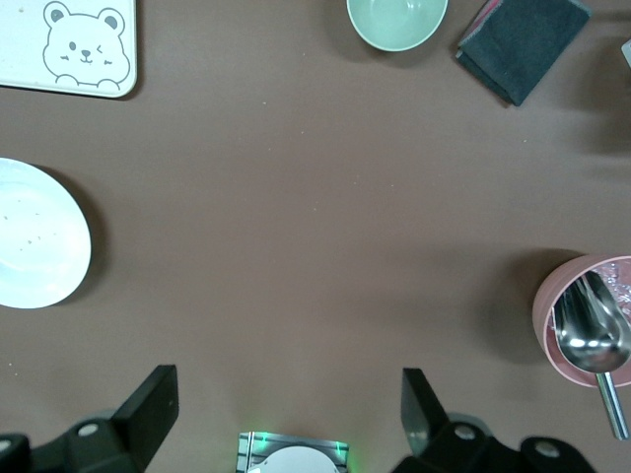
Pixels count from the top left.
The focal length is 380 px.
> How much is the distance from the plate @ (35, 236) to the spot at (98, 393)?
Approx. 0.285 meters.
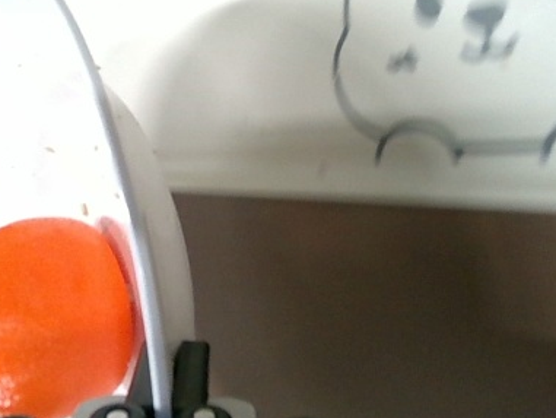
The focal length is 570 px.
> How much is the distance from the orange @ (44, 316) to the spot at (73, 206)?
Approx. 0.072 meters.
